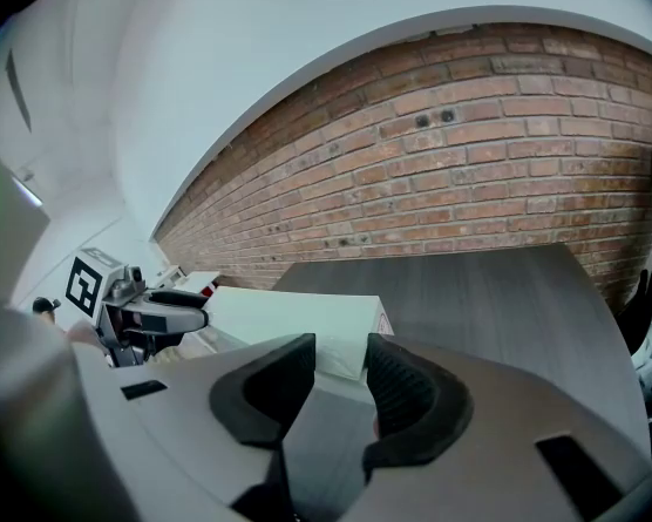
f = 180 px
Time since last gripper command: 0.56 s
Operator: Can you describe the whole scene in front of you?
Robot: My dark gripper fingers are in the foreground, with a pale box-shaped object just beyond them and a grey surface to the right. A reddish brick wall curves across the background under a white arch, stretched by the wide-angle lens. At the left, another gripper-like device carries a black-and-white square marker.
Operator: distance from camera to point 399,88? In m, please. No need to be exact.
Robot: 0.33 m
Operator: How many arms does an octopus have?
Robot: An octopus has eight arms.
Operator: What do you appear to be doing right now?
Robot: I seem to be handling a pale box-shaped object at the edge of a grey surface with my gripper.
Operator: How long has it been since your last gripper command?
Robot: 0.56 s
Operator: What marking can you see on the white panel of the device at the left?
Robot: It has a bold black-and-white square pattern that looks like a fiducial marker.
